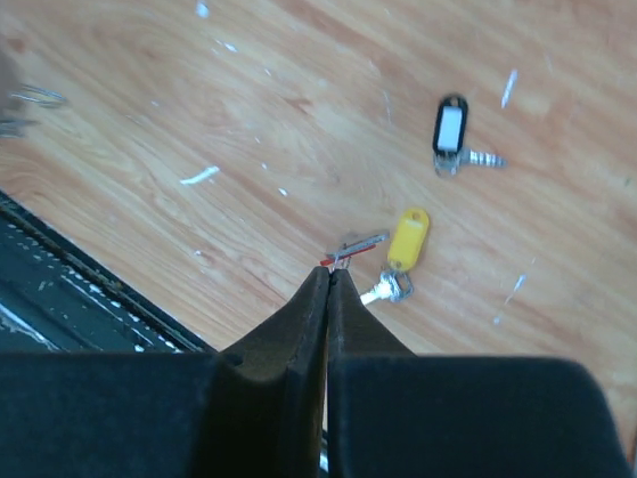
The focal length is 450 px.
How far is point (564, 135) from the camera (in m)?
0.321
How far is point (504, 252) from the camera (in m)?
0.326
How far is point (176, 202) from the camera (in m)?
0.364
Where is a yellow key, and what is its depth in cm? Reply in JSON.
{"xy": [413, 227], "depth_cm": 32.9}
